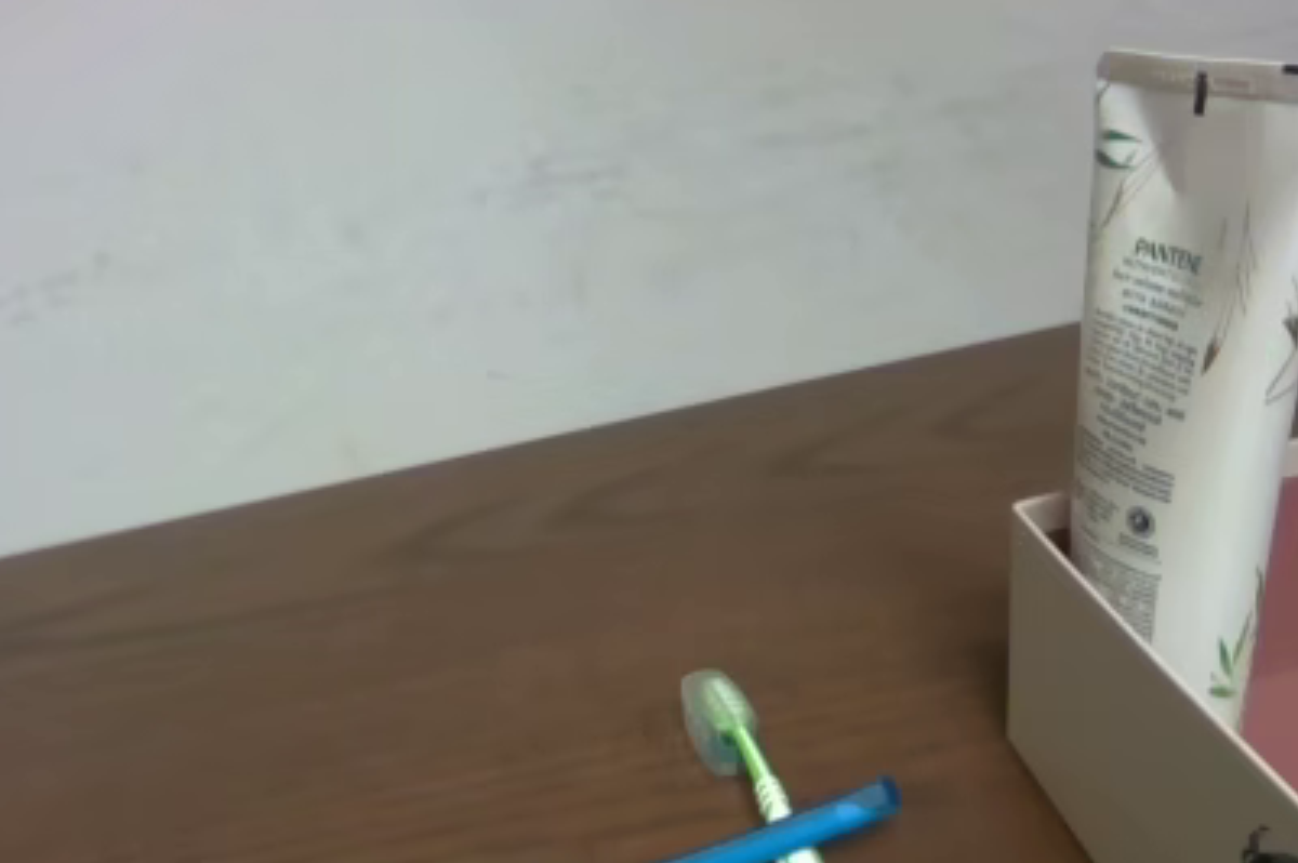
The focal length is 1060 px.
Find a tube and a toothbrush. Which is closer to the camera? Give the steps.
Tube: pixel (1218, 124), depth: about 22.2 cm
Toothbrush: pixel (712, 702), depth: about 36.9 cm
Depths: 22.2 < 36.9
Closer to the camera: tube
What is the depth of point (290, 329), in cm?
56.6
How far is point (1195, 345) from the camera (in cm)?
23.4
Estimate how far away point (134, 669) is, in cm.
46.9
